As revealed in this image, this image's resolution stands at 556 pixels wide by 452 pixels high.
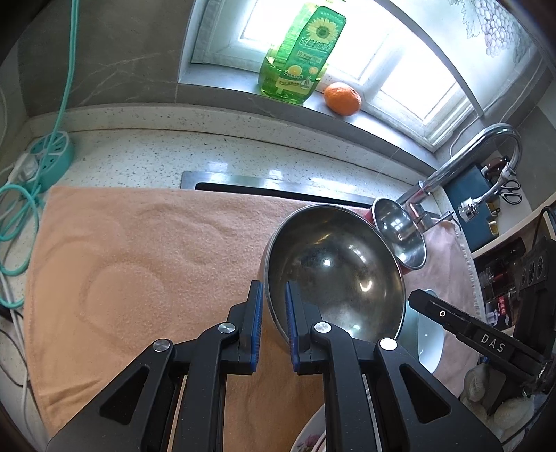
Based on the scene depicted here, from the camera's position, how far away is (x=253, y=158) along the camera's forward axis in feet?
1.113

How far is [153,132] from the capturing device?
0.290 metres

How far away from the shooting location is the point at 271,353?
0.574 feet

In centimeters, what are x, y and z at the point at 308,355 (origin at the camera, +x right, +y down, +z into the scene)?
(1.3, 4.5, 6.8)

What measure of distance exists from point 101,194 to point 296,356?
0.248 metres

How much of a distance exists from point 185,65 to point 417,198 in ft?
1.546

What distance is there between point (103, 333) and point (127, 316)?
3.1 cm

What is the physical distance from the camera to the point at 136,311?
0.149 meters

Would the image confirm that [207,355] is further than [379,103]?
No

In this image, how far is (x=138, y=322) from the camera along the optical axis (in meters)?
0.145

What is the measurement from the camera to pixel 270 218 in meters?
0.249

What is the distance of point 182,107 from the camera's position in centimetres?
27.6

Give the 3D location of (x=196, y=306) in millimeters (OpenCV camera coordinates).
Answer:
(-69, 67, 173)

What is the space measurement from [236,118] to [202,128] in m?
0.061

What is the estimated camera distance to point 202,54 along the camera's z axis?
0.285m

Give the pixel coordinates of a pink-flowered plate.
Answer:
(309,442)

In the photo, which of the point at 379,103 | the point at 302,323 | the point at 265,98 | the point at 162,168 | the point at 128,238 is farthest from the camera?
the point at 379,103

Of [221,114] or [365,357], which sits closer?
[365,357]
